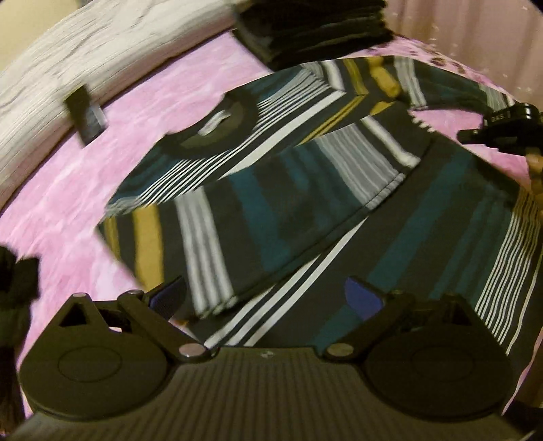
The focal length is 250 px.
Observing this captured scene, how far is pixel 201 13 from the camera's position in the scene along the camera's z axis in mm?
499

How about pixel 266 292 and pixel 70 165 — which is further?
pixel 70 165

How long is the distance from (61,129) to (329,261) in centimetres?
65.3

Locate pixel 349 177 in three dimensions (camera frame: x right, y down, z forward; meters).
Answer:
(0.098, -0.054, 0.299)

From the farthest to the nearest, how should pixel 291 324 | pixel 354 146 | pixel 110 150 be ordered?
pixel 110 150
pixel 354 146
pixel 291 324

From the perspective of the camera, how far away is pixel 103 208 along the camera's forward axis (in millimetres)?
345

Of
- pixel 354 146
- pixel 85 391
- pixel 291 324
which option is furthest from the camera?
pixel 354 146

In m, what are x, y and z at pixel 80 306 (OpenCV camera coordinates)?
(-0.073, 0.033, 0.074)

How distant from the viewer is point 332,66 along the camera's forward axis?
1.345 feet

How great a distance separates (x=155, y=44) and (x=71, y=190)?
1.341ft

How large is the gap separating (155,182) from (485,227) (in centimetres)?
45.9

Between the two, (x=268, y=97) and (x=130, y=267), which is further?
(x=268, y=97)

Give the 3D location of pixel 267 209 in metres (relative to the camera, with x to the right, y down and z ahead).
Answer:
(-0.002, -0.013, 0.296)

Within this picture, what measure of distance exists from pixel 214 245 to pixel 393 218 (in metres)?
0.21

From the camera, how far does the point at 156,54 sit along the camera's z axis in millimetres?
498

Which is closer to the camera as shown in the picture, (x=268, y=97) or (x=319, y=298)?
(x=319, y=298)

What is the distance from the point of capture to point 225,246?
11.16 inches

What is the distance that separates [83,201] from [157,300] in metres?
0.39

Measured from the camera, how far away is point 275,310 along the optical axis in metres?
0.25

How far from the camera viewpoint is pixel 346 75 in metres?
0.39

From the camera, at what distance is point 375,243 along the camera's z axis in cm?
26.2

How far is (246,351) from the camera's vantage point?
0.06 metres

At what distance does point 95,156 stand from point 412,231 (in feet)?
1.80
